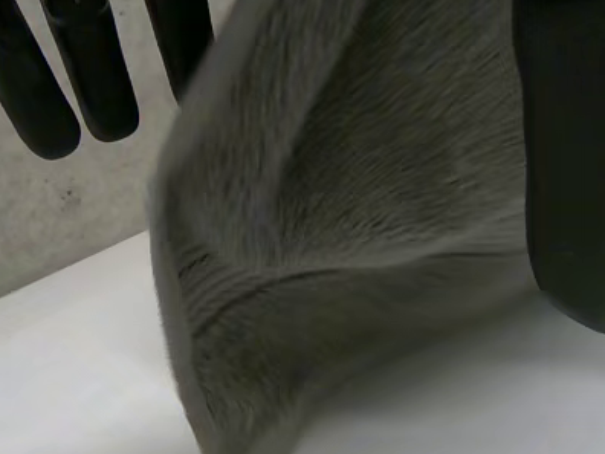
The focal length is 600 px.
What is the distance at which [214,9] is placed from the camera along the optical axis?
83.1 centimetres

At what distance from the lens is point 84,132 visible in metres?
0.684

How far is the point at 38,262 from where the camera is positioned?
25.35 inches

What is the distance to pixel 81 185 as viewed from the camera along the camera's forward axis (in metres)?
0.682

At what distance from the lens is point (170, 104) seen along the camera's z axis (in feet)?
2.537
